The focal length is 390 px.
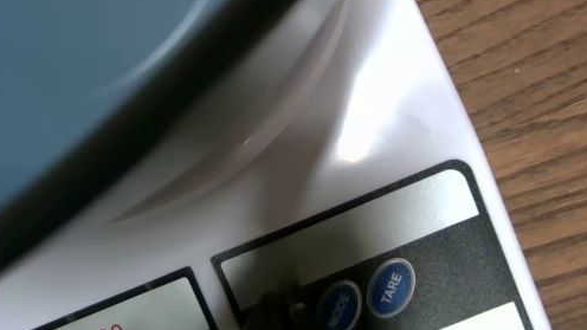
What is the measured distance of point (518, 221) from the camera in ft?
0.371

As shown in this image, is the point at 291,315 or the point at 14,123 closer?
the point at 291,315

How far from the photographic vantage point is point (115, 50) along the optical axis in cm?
10.5

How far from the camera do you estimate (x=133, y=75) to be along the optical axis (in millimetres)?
105

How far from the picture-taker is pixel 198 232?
9.5 cm

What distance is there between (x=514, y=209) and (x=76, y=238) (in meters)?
0.122

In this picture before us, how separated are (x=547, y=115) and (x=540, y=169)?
17 mm

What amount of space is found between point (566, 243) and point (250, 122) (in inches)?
3.85

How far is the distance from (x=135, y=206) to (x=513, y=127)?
0.110 metres

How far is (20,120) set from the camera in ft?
0.345

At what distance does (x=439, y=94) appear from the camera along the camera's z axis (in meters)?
0.096

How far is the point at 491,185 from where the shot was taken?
9.5 cm

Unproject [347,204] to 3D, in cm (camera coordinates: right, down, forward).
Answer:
(1.3, 1.0, 9.5)

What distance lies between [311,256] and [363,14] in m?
0.062

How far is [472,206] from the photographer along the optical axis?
95 mm

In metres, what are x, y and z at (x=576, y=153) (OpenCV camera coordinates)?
(0.084, -0.003, 0.114)

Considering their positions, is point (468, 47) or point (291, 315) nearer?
point (291, 315)

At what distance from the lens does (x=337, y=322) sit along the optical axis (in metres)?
0.095

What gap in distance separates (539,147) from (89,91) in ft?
0.428

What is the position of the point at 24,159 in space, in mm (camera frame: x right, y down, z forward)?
(-74, -2, 104)

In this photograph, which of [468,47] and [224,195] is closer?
[224,195]
